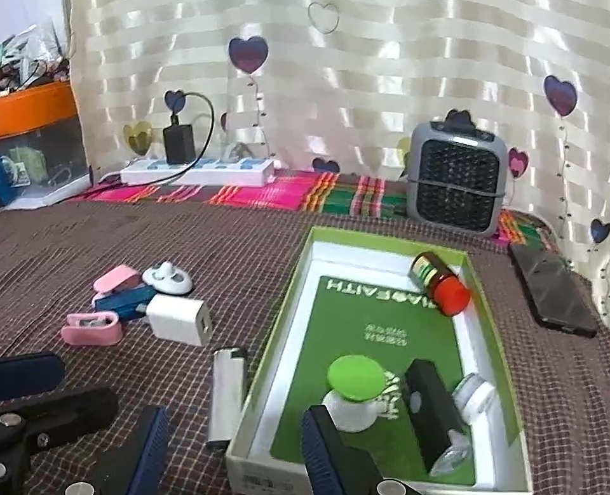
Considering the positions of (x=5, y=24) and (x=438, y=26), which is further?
(x=5, y=24)

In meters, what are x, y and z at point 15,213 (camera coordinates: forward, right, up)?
(0.513, -0.464, 0.077)

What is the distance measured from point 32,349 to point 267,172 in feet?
1.416

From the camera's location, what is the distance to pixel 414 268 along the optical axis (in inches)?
13.02

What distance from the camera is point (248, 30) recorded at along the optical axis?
1.768ft

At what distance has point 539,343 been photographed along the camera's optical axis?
27.9 centimetres

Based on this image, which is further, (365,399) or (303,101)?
(303,101)

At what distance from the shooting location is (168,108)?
66.0cm

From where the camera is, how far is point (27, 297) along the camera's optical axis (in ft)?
0.999

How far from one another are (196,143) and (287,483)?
2.030 feet

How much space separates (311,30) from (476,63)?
241 millimetres

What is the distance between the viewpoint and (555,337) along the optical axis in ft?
0.943

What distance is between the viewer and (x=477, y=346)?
0.845 feet

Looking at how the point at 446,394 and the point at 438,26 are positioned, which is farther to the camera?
the point at 438,26

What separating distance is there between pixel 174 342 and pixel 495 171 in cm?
37.3

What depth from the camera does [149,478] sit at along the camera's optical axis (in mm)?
73

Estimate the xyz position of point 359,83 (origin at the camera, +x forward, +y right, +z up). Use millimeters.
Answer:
(561, 91, 252)

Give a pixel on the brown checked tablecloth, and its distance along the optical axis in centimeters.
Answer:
[169, 247], 39.4 centimeters
